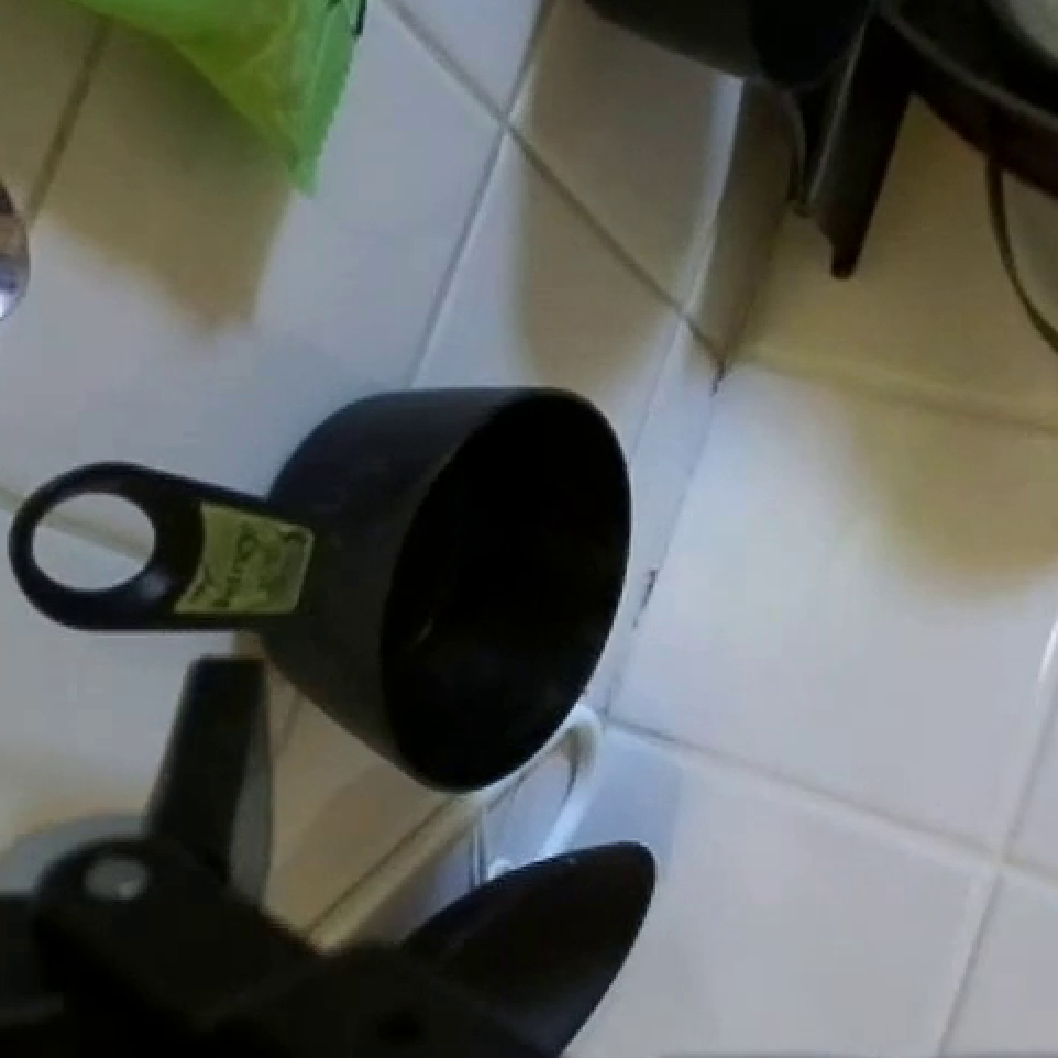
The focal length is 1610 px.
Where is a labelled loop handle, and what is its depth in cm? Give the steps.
Position in the image: (232, 557)
Opposite edges: (163, 474), (163, 630)
Apparent span = 630 - 474 = 156 px
Physical span: about 2.3 cm
Distance from the camera = focal length * physical span / apparent span = 1610 * 2.3 / 156 = 23.7 cm
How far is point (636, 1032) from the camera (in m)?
0.440
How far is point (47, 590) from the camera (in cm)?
22.5
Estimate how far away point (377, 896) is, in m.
0.372
